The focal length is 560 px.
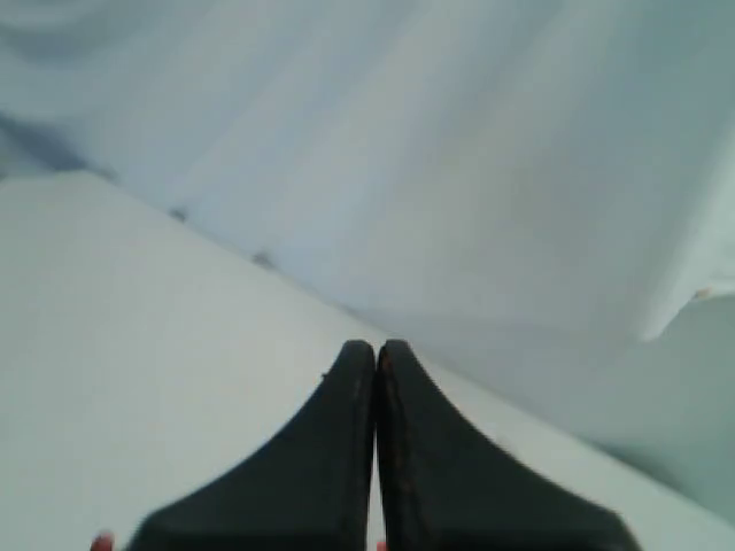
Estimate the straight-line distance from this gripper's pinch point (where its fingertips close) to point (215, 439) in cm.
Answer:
46.9

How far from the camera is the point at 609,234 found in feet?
1.832

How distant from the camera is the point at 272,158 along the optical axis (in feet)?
2.635

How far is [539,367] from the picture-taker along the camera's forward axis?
65.0cm

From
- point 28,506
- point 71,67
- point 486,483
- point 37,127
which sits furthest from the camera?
point 37,127

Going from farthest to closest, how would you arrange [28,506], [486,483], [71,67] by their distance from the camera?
[71,67]
[28,506]
[486,483]

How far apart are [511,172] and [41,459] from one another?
51.6 centimetres

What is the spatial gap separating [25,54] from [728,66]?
1.047 metres

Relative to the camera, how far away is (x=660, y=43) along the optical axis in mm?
491

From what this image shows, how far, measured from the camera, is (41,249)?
798 millimetres

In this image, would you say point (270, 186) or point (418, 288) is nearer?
point (418, 288)

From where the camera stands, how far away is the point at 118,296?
2.389ft

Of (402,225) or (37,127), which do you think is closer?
(402,225)

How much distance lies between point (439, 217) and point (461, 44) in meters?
0.192

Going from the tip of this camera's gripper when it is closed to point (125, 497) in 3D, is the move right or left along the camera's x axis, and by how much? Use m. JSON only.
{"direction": "left", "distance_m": 0.198}

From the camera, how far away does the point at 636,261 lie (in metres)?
0.533

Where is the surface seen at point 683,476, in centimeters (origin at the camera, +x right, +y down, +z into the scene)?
(33.0, 23.4, 59.5)

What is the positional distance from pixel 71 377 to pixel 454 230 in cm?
43.7

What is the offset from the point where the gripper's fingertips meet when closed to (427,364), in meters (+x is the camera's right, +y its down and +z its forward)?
(0.077, 0.111, 0.614)

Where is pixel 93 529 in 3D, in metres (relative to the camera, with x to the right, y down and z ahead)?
(-0.208, 0.211, 0.435)

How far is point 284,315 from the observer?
770 millimetres

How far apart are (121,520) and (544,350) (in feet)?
1.468

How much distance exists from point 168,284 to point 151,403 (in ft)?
0.807

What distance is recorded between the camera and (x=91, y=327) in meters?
0.657

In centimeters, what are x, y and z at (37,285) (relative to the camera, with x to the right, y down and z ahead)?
(-41.3, 4.1, 71.6)

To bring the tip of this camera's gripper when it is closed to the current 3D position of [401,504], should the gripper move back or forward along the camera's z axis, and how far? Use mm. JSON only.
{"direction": "back", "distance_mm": 56}
